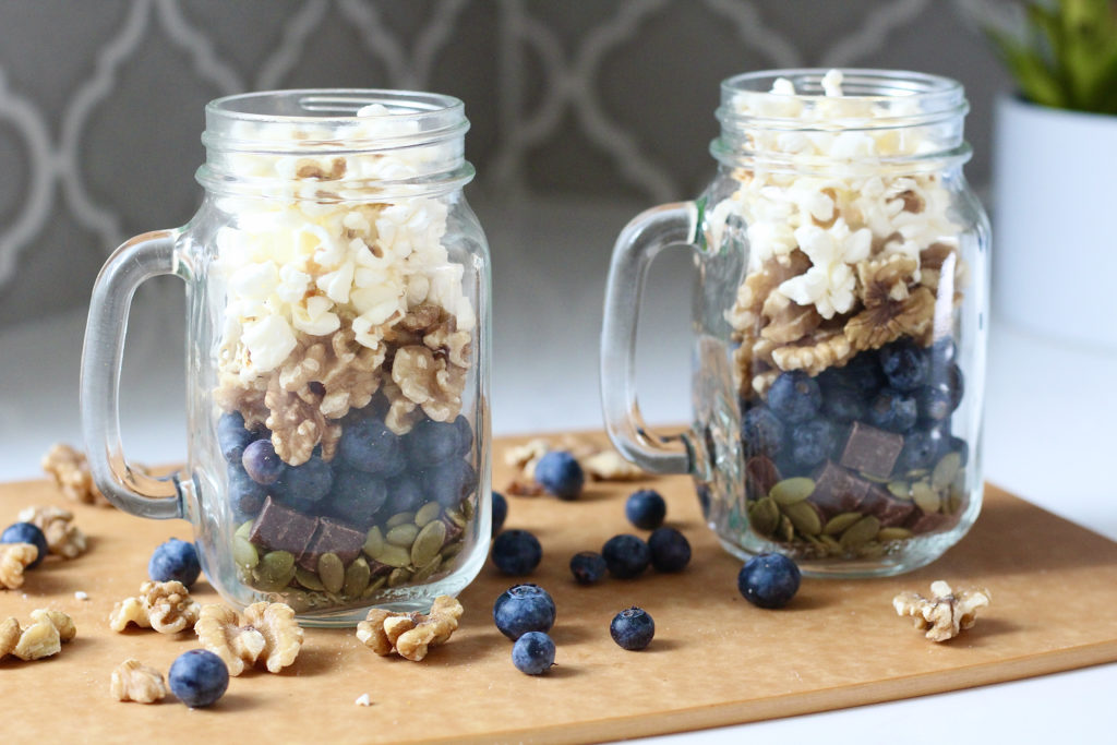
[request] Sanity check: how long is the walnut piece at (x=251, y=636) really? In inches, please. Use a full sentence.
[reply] Based on the photo, the length of the walnut piece at (x=251, y=636) is estimated at 1.0 inches.
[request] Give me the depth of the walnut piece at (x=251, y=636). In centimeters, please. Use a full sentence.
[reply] In camera coordinates, the walnut piece at (x=251, y=636) has a depth of 51.4 centimeters.
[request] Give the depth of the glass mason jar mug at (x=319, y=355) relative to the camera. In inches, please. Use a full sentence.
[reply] Relative to the camera, the glass mason jar mug at (x=319, y=355) sits at a depth of 20.2 inches.
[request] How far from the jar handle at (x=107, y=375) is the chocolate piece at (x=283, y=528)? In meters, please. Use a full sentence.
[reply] The Euclidean distance from the chocolate piece at (x=283, y=528) to the jar handle at (x=107, y=375) measures 0.066 meters.
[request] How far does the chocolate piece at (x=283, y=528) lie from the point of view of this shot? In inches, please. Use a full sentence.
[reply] In camera coordinates, the chocolate piece at (x=283, y=528) has a depth of 20.7 inches.
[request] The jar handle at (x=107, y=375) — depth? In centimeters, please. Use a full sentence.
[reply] From where the picture was taken, the jar handle at (x=107, y=375) is about 54.9 centimeters away.
